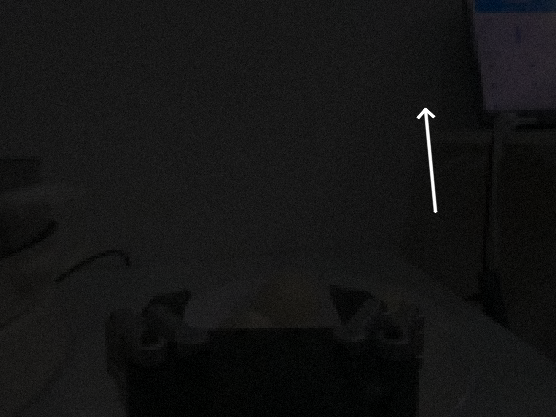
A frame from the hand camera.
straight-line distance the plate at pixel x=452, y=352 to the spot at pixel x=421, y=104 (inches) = 19.6
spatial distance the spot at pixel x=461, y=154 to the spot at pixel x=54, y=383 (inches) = 27.3
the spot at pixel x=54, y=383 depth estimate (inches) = 13.6
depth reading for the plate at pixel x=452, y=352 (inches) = 14.7
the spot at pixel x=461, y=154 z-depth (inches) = 26.9
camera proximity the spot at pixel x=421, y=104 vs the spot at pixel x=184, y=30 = spot at pixel x=184, y=30
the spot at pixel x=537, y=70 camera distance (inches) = 26.1
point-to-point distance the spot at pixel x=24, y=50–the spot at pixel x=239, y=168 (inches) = 15.2
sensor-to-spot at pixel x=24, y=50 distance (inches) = 21.8
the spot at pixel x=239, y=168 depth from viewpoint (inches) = 26.3
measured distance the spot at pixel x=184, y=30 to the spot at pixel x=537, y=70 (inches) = 23.6
